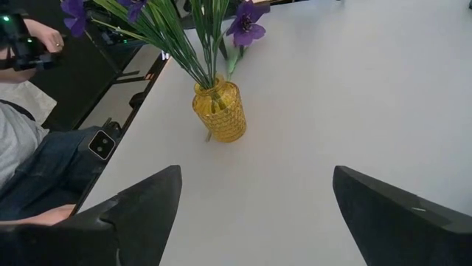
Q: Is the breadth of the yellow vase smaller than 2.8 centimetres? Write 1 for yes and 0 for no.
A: 0
